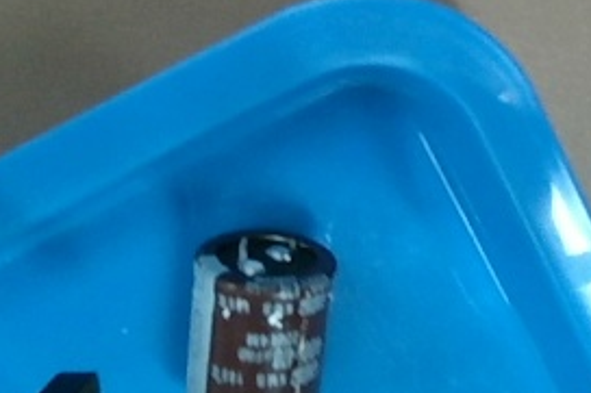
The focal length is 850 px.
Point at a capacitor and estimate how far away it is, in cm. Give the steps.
Location: (261, 355)
Edges: (190, 352), (322, 361)
Size in the image = sqrt((322 - 190)^2 + (361 - 352)^2) = 132 px
Physical size: about 2.7 cm
Depth = focal length * physical size / size in the image = 850 * 2.7 / 132 = 17.4 cm
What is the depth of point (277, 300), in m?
0.167
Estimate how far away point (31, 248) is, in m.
0.188
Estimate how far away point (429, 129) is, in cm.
19.1
